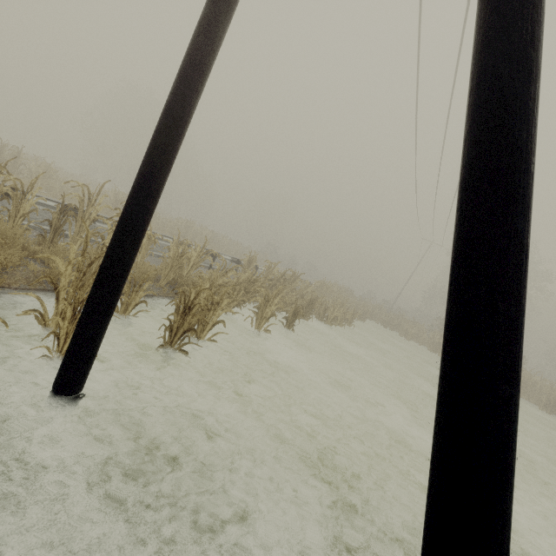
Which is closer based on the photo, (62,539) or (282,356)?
(62,539)

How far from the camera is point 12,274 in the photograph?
15.6ft

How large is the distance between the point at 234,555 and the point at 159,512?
816 millimetres

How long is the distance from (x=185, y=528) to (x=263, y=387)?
359 cm

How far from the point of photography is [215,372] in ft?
19.2

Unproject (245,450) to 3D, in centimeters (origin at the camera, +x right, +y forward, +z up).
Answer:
(-47, 400, -248)

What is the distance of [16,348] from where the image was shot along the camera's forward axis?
391 cm

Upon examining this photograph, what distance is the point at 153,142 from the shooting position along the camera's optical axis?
8.88 feet

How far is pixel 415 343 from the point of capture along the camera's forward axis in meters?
25.1

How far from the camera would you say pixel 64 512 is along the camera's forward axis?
2.35m

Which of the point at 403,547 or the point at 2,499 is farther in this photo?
the point at 403,547

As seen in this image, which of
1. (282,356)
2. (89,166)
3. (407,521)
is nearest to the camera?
(407,521)

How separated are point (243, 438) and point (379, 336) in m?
20.7

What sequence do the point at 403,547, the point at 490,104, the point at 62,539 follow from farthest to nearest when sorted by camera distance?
the point at 403,547
the point at 62,539
the point at 490,104

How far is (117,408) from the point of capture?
145 inches

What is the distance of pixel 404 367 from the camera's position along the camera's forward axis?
15234mm

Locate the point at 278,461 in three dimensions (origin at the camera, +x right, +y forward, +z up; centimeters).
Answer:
(1, 407, -269)

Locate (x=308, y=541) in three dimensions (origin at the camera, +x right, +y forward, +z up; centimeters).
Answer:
(34, 307, -291)

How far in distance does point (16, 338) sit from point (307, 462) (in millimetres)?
4768

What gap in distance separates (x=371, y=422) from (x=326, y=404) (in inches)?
48.4

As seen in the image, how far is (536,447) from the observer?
1085 centimetres

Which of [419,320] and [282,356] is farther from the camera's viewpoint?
[419,320]
